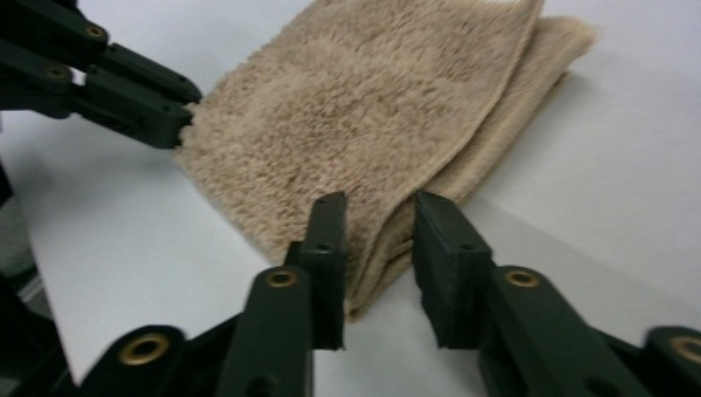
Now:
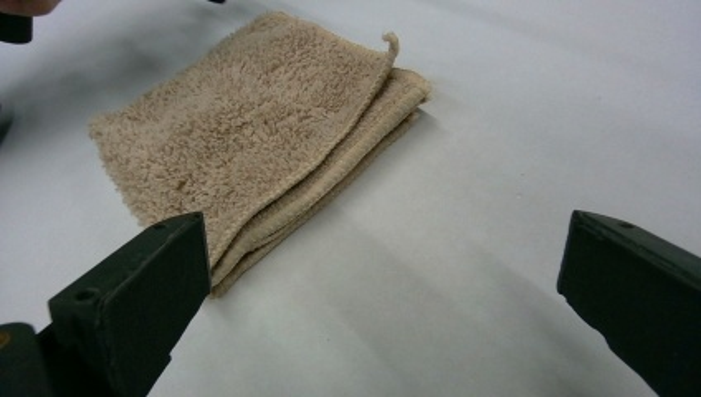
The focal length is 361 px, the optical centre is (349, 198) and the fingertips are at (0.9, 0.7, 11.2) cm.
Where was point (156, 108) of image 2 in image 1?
[237, 100]
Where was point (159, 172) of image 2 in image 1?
[260, 169]
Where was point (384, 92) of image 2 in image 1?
[533, 47]
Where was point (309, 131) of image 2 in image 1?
[440, 106]
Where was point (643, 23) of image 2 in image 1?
out of view
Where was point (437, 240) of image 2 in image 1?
[643, 230]
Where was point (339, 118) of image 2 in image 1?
[477, 86]
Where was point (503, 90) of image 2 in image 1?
[681, 28]
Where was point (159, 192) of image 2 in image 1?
[265, 195]
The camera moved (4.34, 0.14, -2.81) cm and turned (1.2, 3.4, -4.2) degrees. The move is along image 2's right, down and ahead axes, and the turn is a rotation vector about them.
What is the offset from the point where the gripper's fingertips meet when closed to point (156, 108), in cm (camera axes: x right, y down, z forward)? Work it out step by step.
Match in image 1: (237, 100)
Lens distortion: small
Corrected for the turn = (237, 100) rotated by (-1.2, -3.4, 4.2) degrees = (221, 97)
Shift in x = 221 − 156 = 65 px
Pixels from centre = 221 − 349 = -128 px
Depth = (focal length × move right − pixels from centre × move ahead) ÷ shift = (361 × 4.34 − (-128) × (-2.81)) ÷ 65 = (1566.74 − 359.68) ÷ 65 = 1207.06 ÷ 65 = 18.6 cm
Right of the camera ≈ -10.1 cm
Down from the camera ≈ -4.7 cm
From the fingertips = (right, down, depth) − fingertips = (-10.1, -4.7, 18.6) − (0.9, 0.7, 11.2) = (-11.0, -5.4, 7.4) cm
Between the fingers? no
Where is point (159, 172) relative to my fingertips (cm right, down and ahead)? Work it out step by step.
Match in image 1: (260, 169)
Lens distortion: small
Corrected for the turn = (260, 169) rotated by (-1.2, -3.4, 4.2) degrees = (239, 169)
Shift in x = 239 − 159 = 80 px
Pixels from centre = 239 − 349 = -110 px
Depth = (focal length × move right − pixels from centre × move ahead) ÷ shift = (361 × 4.34 − (-110) × (-2.81)) ÷ 80 = (1566.74 − 309.1) ÷ 80 = 1257.64 ÷ 80 = 15.7 cm
Right of the camera = (x − centre x) × depth ÷ focal length = (159 − 349) × 15.7 ÷ 361 = -8.3 cm
Down from the camera = (y − centre y) × depth ÷ focal length = (172 − 198) × 15.7 ÷ 361 = -1.1 cm
From the fingertips = (right, down, depth) − fingertips = (-8.3, -1.1, 15.7) − (0.9, 0.7, 11.2) = (-9.2, -1.8, 4.5) cm
Between the fingers? no
